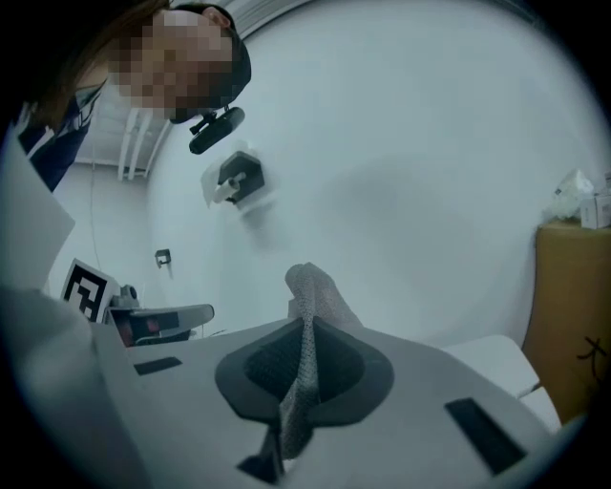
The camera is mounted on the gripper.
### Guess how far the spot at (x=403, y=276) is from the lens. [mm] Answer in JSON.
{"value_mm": 313}

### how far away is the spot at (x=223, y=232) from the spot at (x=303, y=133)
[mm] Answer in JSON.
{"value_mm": 499}

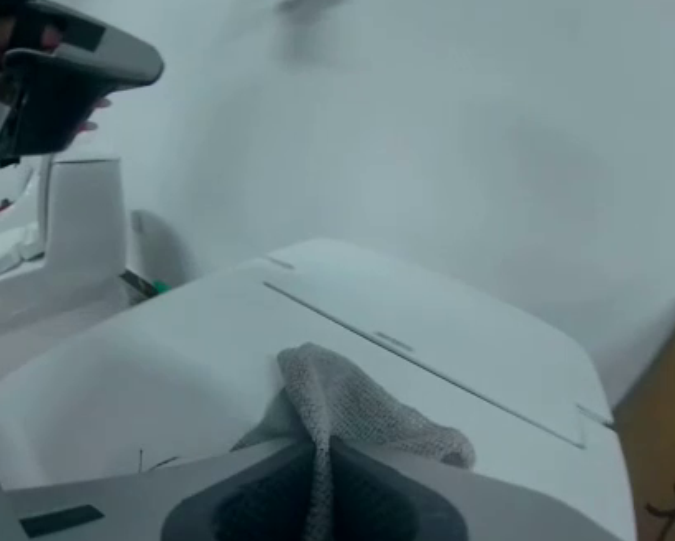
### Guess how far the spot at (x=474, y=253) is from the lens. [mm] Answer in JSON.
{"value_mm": 409}

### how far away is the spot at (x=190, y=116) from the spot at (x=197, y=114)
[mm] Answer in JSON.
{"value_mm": 33}

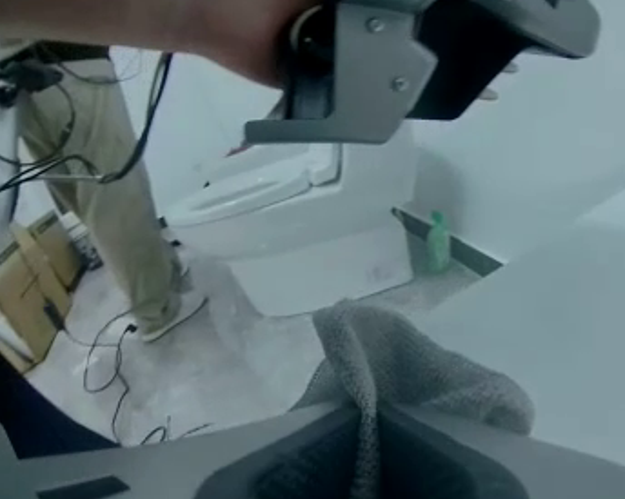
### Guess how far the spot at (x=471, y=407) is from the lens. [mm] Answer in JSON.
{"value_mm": 89}

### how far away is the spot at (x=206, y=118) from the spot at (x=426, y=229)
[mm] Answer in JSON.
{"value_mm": 1980}

